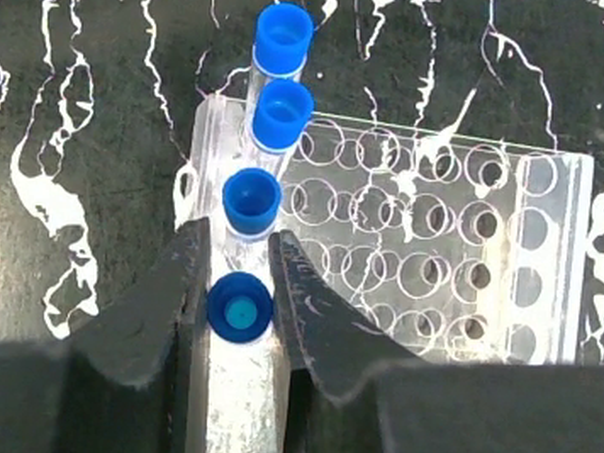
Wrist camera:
1. How do the surface at (453, 306) and the surface at (73, 68) compare, which is closer to the camera?
surface at (73, 68)
2. How do the surface at (384, 431) and the surface at (55, 163) compare, which is closer to the camera?
surface at (384, 431)
3. How do the surface at (243, 51) and the surface at (598, 313) compare, which is closer to the camera?
surface at (243, 51)
